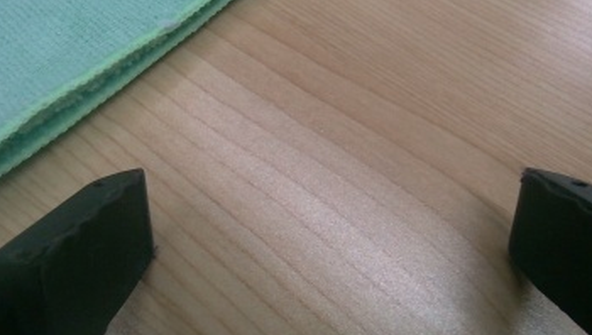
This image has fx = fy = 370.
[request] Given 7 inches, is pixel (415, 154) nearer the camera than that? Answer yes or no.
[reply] Yes.
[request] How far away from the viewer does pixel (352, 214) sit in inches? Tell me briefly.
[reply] 4.0 inches.
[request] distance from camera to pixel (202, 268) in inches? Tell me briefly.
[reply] Its depth is about 3.8 inches.
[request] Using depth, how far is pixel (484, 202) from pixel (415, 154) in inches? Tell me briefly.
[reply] My estimate is 0.9 inches.
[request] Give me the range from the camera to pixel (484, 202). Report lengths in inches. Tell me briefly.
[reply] It's roughly 4.0 inches from the lens.
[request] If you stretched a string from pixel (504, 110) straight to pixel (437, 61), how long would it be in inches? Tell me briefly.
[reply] They're about 1.0 inches apart.
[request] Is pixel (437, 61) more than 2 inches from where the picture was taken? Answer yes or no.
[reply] Yes.
